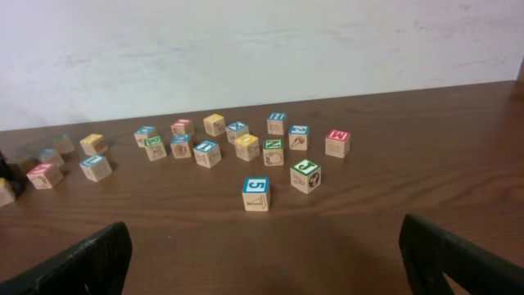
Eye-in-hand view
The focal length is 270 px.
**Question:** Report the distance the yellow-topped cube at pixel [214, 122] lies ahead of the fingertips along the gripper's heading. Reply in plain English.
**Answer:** Ignoring sideways offset, the yellow-topped cube at pixel [214, 122] is ahead of the fingertips along the approach axis by 39.9cm.

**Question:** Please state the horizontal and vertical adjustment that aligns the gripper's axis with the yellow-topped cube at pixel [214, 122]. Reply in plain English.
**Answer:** Aligning the claw with the yellow-topped cube at pixel [214, 122] in the gripper frame takes 8.7cm to the left and 9.5cm down.

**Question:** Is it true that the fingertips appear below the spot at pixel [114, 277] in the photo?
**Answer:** No.

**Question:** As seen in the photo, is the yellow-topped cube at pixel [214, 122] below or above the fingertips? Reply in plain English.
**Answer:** The yellow-topped cube at pixel [214, 122] appears above the fingertips in the photo.

